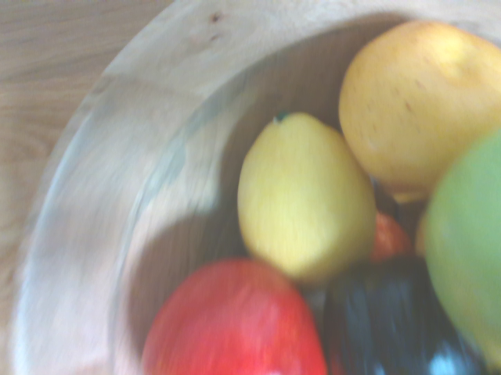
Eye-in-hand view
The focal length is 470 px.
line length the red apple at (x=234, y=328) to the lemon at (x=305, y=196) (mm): 63
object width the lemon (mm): 63
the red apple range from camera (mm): 183
